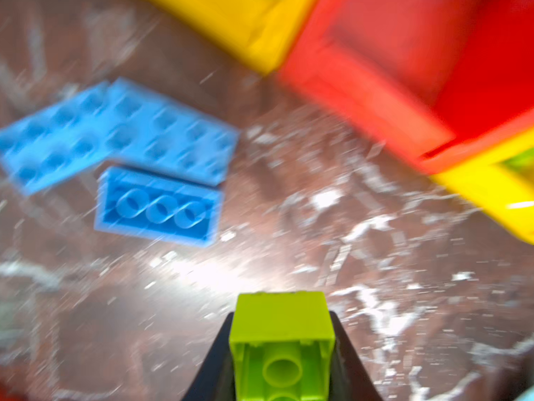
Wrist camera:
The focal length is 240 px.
If the camera image were flipped horizontally, on which side of the small lime green brick at (282, 338) would the blue lego at (153, 207) appear, right or left? right
Does dragging the red bin at (443, 67) leftward take it away from the middle of the image? no
Were the wrist camera rolled upside down about its lens axis, would the small lime green brick at (282, 338) show up to the right or left of the blue lego at (153, 207)? left
If you stood opposite the camera facing the lens, which side is the red bin at (443, 67) on, left or right? left
